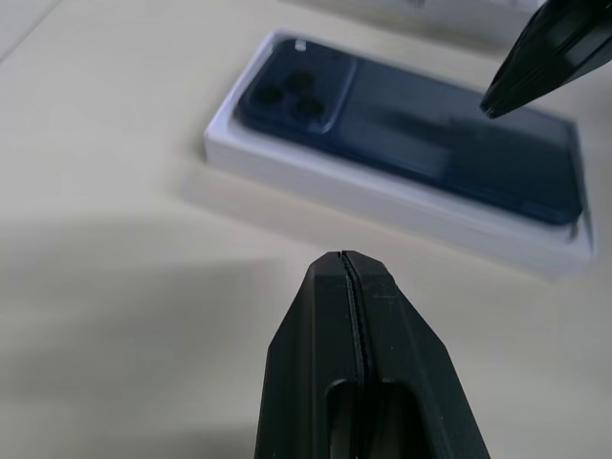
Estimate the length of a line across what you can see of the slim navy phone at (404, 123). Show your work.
True span ~ 14.9 cm
Endpoints: (256, 76), (578, 179)
Span in the image = sqrt((578 - 256)**2 + (179 - 76)**2) = 338 px
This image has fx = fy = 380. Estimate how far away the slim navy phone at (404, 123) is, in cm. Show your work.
Distance = focal length * true span / span in the image = 380 * 14.9 / 338 = 16.8 cm
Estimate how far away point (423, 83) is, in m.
0.182
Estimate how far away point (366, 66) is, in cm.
18.2
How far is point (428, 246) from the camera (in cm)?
15.5
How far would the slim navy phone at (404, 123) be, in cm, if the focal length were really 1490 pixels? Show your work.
Distance = focal length * true span / span in the image = 1490 * 14.9 / 338 = 65.7 cm
